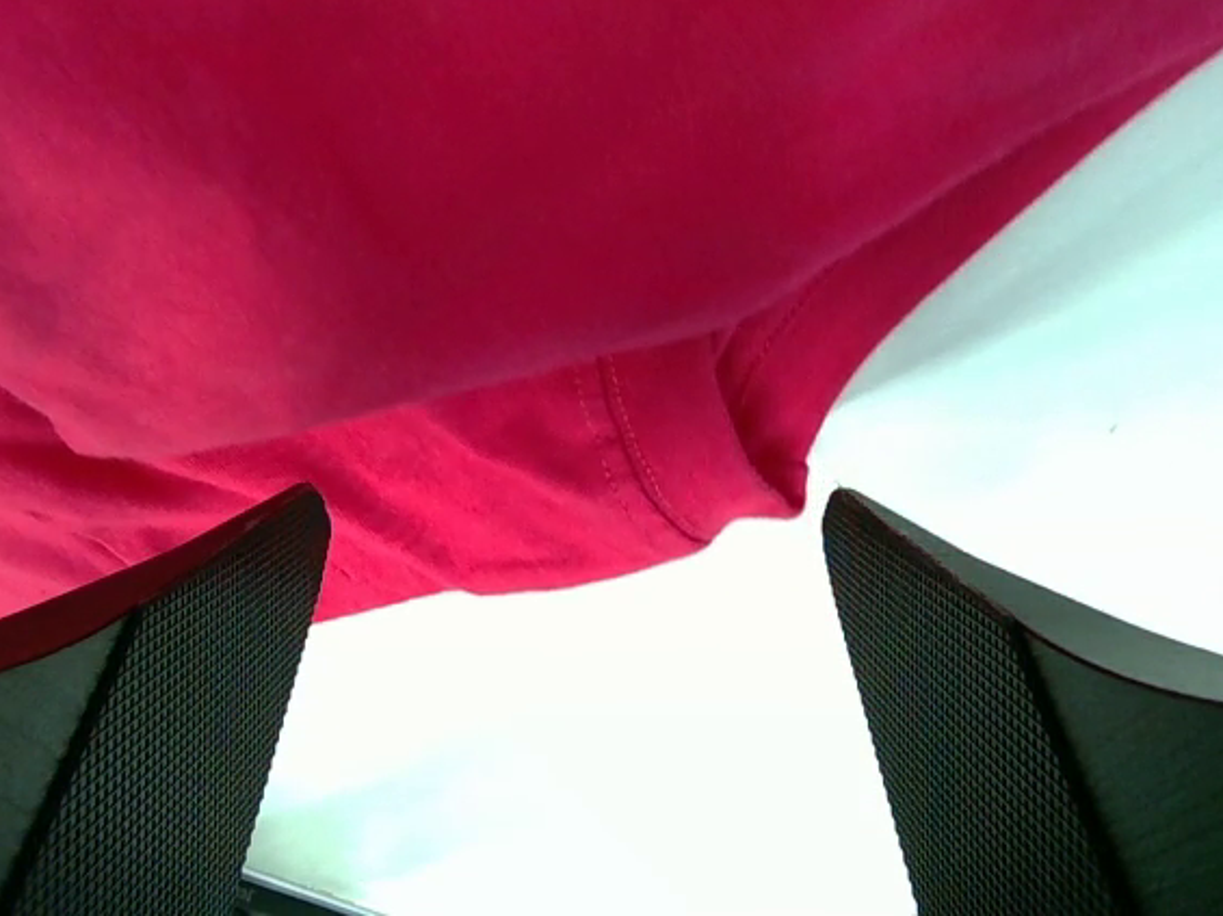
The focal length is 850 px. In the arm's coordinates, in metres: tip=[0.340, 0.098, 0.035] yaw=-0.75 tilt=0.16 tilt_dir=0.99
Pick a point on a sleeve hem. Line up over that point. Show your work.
Sleeve hem: pixel (648, 449)
Going straight down, the gripper lands at: (572, 449)
Offset right in the picture ≈ 0.014 m
Offset up in the picture ≈ 0.002 m
Picture right, in the arm's axes = (cos(yaw), sin(yaw)) = (cos(-0.75), sin(-0.75)) = (0.732, -0.682)
Picture up, in the arm's axes = (-sin(yaw), cos(yaw)) = (0.682, 0.732)
Move = offset right * picture right + offset up * picture up = 0.014 * (0.732, -0.682) + 0.002 * (0.682, 0.732) = (0.012, -0.008) m
Target = tip + move = (0.340, 0.098) + (0.012, -0.008) = (0.352, 0.090) m
Distance to move = sqrt(0.012^2 + (-0.008)^2) = 0.014 m
Already lined up (within 0.02 m)? 0.014 < 0.02, so yes
